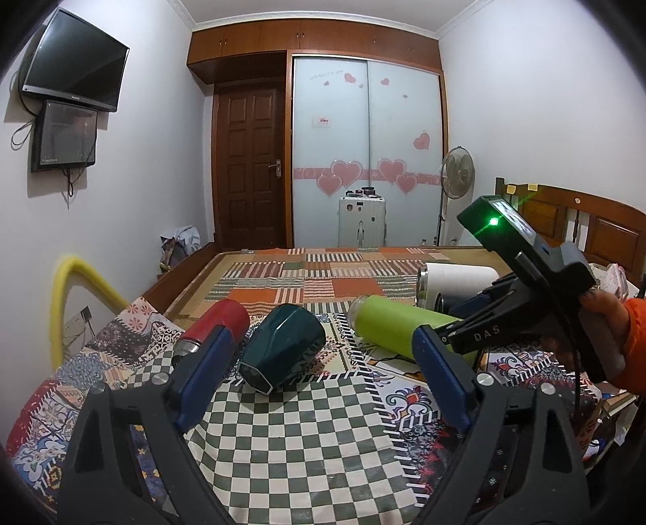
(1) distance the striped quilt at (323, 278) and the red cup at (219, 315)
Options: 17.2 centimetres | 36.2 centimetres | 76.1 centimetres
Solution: 76.1 centimetres
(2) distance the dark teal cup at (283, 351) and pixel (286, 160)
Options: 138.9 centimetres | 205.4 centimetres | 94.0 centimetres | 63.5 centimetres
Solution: 205.4 centimetres
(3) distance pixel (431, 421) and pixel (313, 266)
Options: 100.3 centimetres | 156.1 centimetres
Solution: 100.3 centimetres
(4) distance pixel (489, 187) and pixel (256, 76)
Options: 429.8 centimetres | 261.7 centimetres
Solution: 261.7 centimetres
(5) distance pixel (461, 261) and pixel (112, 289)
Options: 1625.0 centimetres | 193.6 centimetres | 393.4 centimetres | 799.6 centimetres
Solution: 193.6 centimetres
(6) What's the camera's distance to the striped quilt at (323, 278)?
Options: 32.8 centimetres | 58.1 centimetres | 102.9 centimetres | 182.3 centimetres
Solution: 102.9 centimetres
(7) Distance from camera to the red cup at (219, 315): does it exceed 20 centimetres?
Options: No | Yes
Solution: Yes
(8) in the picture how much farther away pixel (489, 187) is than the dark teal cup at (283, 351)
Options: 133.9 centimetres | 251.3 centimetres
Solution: 133.9 centimetres
